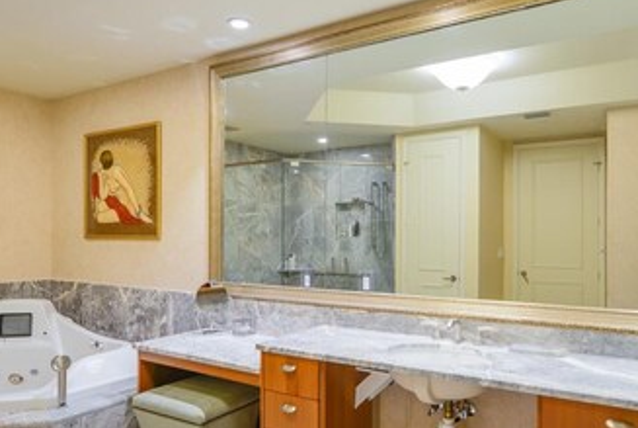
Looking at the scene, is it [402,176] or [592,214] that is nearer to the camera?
[592,214]

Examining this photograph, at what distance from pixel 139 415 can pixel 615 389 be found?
7.61 feet

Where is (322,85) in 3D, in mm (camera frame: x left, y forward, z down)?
(-37, 2962, -761)

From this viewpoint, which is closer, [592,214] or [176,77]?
[592,214]

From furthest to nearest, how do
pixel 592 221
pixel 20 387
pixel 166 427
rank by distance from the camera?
pixel 20 387 → pixel 166 427 → pixel 592 221

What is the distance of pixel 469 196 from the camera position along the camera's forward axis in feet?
7.90

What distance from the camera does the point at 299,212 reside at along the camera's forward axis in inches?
125

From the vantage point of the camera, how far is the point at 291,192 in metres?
3.22

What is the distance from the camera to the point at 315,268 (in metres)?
2.99

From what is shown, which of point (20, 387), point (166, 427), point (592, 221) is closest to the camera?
point (592, 221)

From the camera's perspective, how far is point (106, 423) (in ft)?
8.64

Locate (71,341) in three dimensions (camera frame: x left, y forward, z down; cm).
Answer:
(180, 362, 94)

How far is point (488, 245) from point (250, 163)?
1.70 m

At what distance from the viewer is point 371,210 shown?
2813 mm

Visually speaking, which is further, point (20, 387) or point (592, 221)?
point (20, 387)

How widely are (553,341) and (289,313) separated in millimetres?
1455

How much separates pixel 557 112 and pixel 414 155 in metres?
0.73

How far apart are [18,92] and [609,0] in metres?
4.21

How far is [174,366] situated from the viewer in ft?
9.01

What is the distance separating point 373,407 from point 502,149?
4.91 ft

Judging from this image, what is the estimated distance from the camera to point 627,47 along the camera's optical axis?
2009mm

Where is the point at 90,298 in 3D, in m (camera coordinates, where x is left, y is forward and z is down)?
(1.81, 3.96, 0.69)

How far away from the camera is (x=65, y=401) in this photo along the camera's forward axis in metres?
2.60
